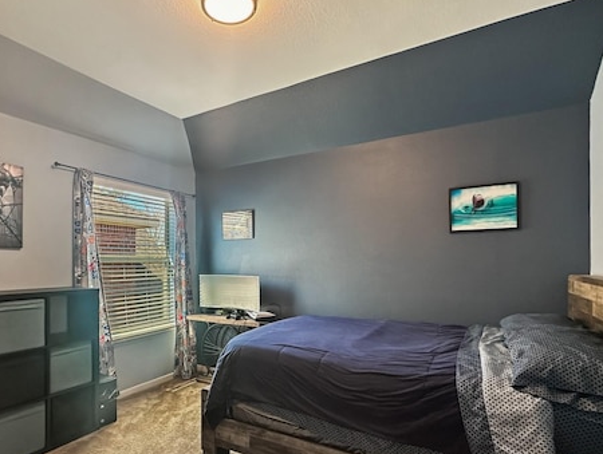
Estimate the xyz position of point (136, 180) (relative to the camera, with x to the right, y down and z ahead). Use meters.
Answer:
(-1.73, -0.48, 3.57)

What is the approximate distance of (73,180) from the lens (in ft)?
9.70

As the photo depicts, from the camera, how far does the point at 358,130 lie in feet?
11.7

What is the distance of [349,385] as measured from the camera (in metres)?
1.89

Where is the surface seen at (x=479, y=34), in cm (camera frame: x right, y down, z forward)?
(111, -123, 261)

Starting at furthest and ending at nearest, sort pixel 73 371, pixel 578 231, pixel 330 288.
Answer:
1. pixel 330 288
2. pixel 578 231
3. pixel 73 371

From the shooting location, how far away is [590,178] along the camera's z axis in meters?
2.91

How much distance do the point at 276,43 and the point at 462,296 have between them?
8.08ft

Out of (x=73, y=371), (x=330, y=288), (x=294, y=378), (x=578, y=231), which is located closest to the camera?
(x=294, y=378)

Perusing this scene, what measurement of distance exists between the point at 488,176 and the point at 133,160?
3255 millimetres

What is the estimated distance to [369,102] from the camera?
3259 mm

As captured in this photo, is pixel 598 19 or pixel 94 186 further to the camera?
pixel 94 186

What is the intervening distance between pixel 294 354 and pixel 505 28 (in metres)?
2.42

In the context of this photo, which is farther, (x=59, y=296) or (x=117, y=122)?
(x=117, y=122)

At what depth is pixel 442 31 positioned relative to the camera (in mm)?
2527

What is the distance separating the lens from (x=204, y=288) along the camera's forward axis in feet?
13.1

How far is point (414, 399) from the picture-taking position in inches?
68.9

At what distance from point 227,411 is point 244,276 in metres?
1.69

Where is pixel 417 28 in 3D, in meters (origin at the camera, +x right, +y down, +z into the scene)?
(0.69, -1.22, 2.46)

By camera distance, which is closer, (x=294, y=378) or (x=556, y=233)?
(x=294, y=378)

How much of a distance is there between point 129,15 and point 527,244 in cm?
320

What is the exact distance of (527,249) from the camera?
10.1 feet

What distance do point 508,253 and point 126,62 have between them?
3.24m
